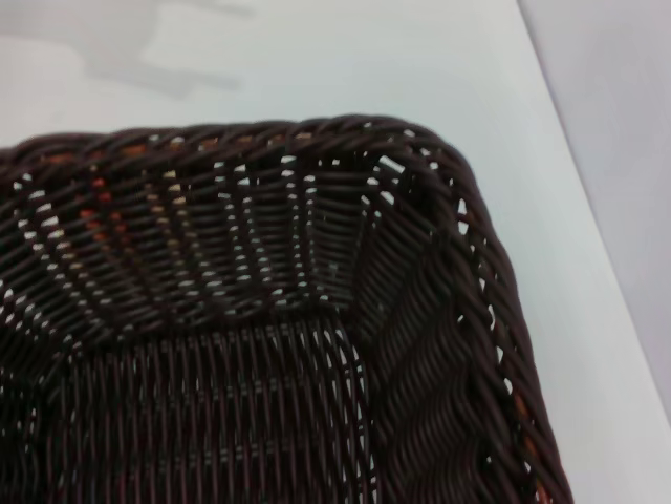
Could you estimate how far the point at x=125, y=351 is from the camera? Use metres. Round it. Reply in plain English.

The point at x=125, y=351 is at a depth of 0.34 m.

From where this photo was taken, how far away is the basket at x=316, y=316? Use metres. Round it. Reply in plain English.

The depth at the basket at x=316, y=316 is 0.36 m.

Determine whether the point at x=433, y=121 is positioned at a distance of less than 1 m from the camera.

yes

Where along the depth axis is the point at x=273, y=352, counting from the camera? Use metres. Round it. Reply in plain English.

The range from the camera to the point at x=273, y=352 is 0.35 m.

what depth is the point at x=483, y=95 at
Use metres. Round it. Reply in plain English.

From where the picture was taken, the point at x=483, y=95 is about 0.43 m away.

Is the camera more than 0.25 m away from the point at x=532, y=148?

yes

